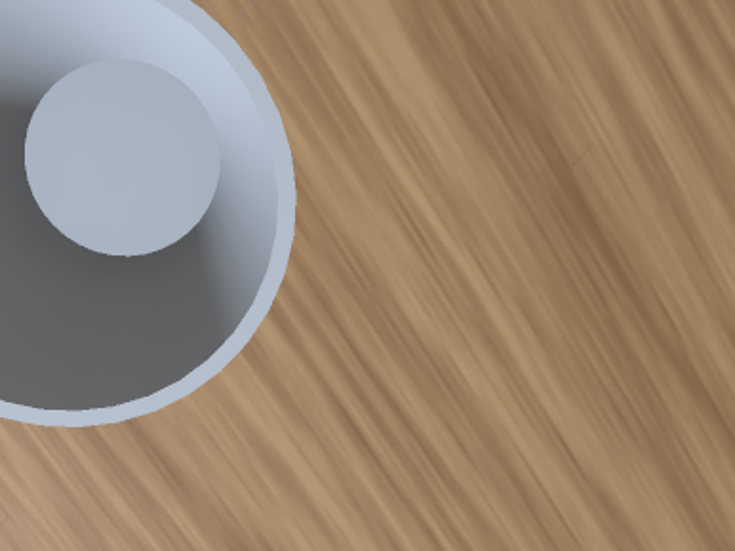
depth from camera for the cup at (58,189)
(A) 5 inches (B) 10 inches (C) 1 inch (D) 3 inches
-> (B)
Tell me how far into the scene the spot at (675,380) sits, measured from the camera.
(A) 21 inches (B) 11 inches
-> (B)
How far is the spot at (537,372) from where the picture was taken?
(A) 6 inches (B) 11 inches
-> (B)
